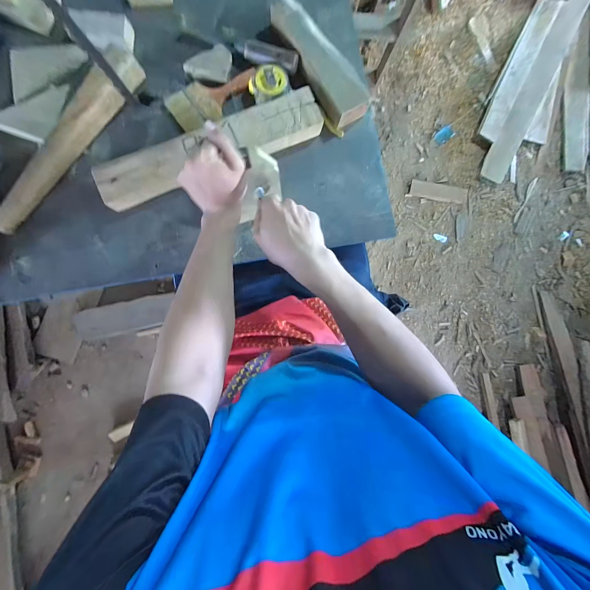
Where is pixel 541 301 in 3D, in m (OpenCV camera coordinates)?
(1.248, 0.032, 1.341)

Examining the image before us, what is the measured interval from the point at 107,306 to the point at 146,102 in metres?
0.930

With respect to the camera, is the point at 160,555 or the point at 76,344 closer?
the point at 160,555

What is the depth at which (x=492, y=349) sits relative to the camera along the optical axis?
130.1 centimetres

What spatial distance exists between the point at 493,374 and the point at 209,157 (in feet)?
5.050

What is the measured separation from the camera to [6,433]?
103.0cm

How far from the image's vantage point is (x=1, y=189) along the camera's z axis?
1.486 ft

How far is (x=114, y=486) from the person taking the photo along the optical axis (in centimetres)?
20.3

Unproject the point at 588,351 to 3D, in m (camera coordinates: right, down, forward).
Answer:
(1.395, 0.269, 1.262)

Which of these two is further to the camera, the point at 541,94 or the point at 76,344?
the point at 541,94

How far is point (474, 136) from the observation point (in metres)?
1.368

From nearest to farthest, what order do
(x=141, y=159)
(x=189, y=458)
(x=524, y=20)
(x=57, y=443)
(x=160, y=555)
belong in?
(x=160, y=555), (x=189, y=458), (x=141, y=159), (x=57, y=443), (x=524, y=20)

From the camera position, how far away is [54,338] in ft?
3.606

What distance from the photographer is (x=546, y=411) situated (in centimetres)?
125.5

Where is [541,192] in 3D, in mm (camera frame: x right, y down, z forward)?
(1304, -542, 1402)

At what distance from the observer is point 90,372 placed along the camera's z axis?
1.121 metres

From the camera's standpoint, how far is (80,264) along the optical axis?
45.2 centimetres

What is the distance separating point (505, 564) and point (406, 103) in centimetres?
170.1

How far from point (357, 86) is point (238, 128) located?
22.3 cm

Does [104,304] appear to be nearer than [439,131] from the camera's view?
Yes

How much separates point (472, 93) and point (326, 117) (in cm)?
146.7

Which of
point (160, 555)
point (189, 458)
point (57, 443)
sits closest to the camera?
point (160, 555)

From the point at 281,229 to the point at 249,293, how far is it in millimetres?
205
